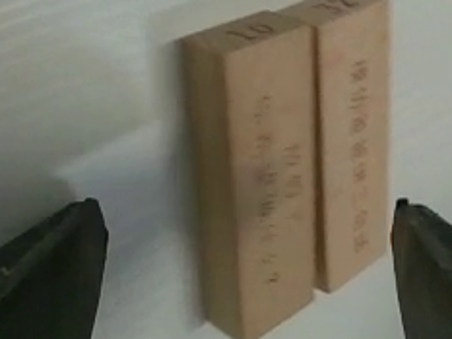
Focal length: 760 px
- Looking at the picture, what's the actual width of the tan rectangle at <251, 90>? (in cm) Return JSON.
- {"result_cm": 2.8}
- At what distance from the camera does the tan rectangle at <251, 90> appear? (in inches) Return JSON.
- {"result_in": 6.1}
